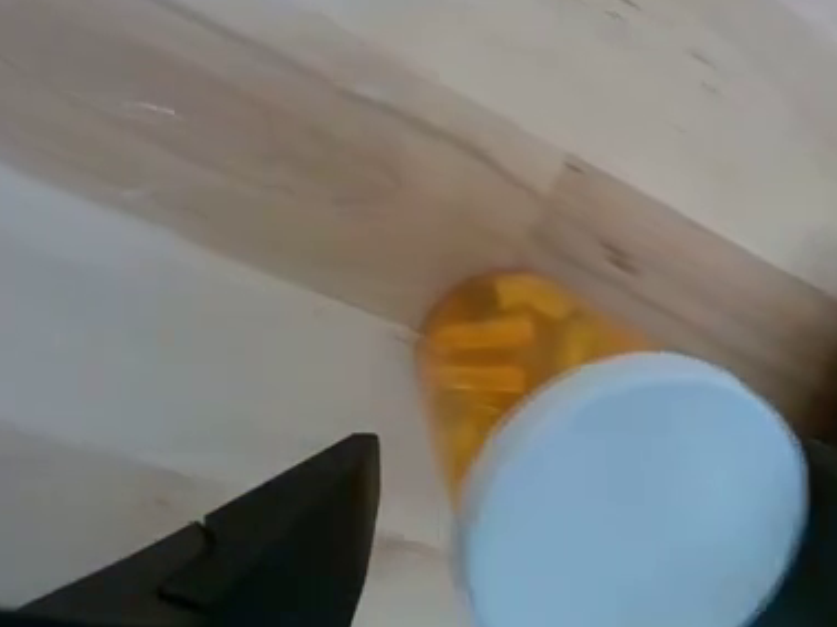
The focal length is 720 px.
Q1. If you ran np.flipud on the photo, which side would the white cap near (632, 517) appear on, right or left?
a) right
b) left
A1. a

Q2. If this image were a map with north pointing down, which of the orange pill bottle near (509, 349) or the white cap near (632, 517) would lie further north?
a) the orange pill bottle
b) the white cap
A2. b

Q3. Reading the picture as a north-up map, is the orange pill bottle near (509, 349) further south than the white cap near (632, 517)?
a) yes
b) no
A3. b

